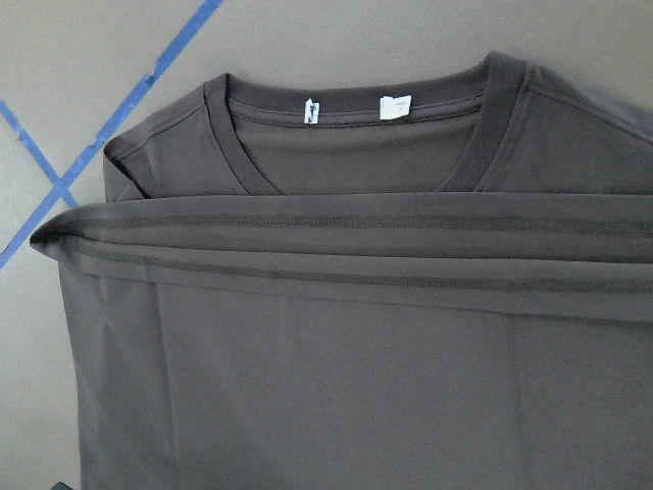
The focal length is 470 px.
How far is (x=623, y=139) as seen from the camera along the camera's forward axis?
24.9cm

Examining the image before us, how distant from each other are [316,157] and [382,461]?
21.4cm

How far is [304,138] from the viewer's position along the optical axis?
0.307 metres

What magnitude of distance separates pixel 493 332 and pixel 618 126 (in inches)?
5.27

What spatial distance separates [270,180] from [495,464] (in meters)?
0.237

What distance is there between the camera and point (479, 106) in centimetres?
27.0

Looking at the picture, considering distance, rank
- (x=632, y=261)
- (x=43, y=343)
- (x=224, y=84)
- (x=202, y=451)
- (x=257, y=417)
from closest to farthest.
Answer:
(x=632, y=261) → (x=224, y=84) → (x=257, y=417) → (x=202, y=451) → (x=43, y=343)

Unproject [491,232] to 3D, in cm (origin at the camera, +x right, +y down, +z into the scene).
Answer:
(9.7, -0.7, 27.9)

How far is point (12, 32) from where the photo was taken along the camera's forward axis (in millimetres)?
374

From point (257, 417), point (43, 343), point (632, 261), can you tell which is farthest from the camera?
point (43, 343)

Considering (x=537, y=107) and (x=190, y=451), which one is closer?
(x=537, y=107)

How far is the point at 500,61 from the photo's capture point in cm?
26.2

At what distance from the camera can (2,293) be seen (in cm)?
42.9

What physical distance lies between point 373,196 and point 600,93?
135 mm

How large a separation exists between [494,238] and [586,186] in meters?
0.056

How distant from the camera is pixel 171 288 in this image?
36.3 centimetres

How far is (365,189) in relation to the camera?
300mm

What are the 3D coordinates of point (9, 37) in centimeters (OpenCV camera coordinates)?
(-25.5, -16.5, 37.6)

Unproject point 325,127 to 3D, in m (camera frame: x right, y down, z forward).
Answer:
(-0.001, -0.074, 0.301)

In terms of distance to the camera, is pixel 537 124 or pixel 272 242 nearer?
pixel 537 124

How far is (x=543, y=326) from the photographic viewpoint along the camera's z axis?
0.278 m

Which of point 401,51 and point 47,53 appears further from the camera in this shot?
point 47,53

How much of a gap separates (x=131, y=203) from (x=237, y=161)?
9.9 centimetres
